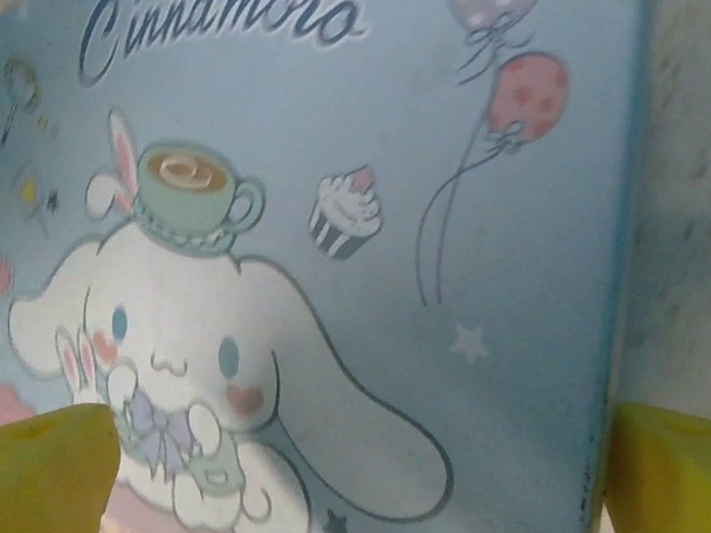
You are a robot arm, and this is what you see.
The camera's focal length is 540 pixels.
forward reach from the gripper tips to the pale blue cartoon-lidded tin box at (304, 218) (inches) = 0.7
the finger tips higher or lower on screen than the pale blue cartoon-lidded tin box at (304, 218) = lower
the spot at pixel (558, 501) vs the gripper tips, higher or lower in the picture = lower
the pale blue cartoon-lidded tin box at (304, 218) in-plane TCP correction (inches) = 0.3 left; 1.3 up
